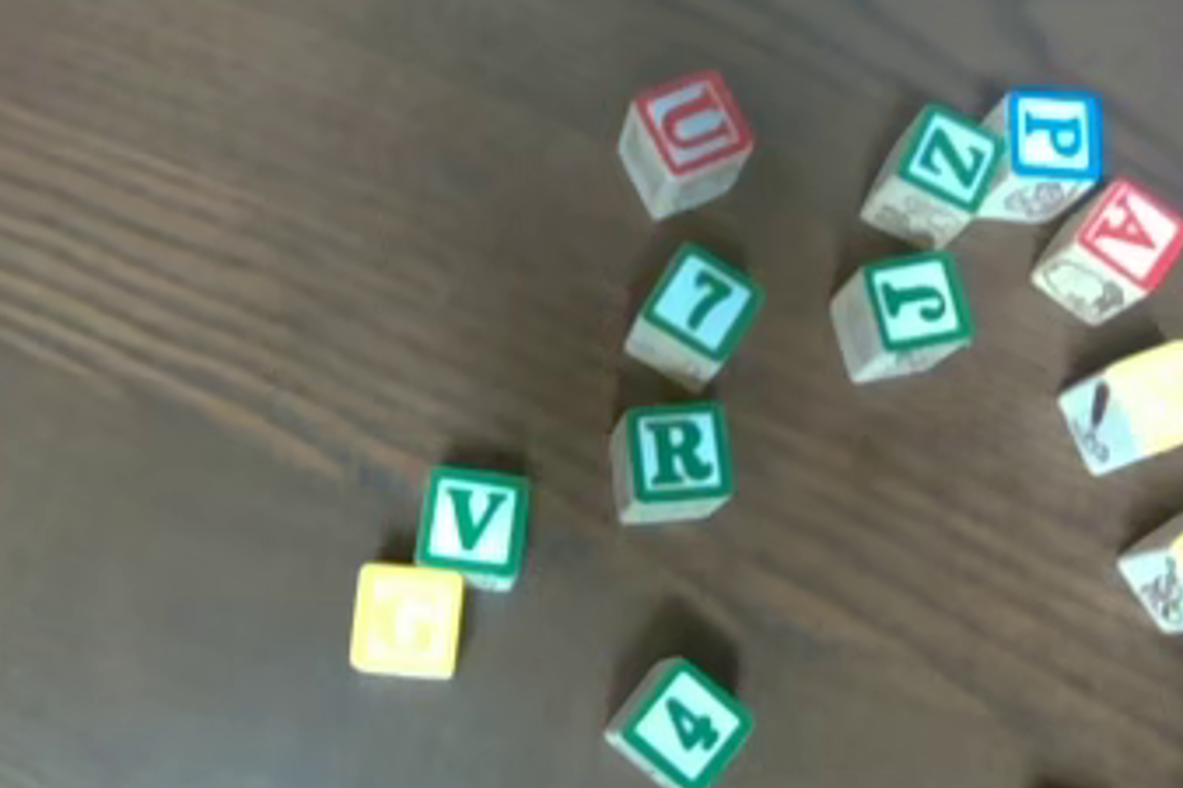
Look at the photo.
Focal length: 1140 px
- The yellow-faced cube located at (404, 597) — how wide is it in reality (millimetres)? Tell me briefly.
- Maybe 31 mm.
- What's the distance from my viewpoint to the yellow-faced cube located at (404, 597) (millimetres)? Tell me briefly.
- It's about 332 mm away.
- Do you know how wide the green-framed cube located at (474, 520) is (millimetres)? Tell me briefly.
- I'd estimate 31 mm.
